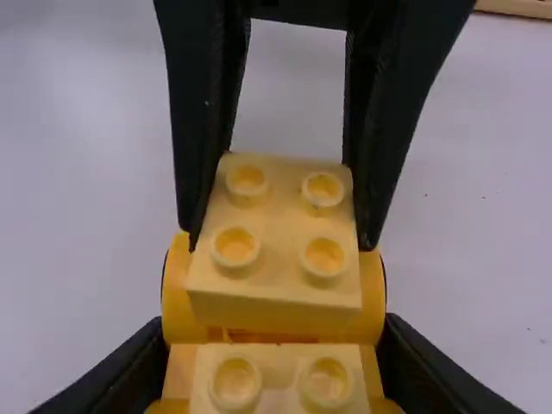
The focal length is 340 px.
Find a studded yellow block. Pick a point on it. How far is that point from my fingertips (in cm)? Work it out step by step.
Where the fingertips would meet: at (279, 335), depth ≈ 9.5 cm
Studded yellow block: at (274, 263), depth ≈ 6.4 cm
Ahead = object depth − fingertip depth = 6.4 − 9.5 = -3.1 cm
Right of the fingertips ≈ -0.1 cm
Down from the fingertips ≈ -2.5 cm
Distance = √(ahead² + right² + down²) = √((-3.1)² + (-0.1)² + (-2.5)²) = 4.0 cm
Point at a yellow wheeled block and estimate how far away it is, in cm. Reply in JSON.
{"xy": [183, 328], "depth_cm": 7.3}
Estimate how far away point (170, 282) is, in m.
0.076
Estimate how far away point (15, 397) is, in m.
0.091
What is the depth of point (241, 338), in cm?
7.0
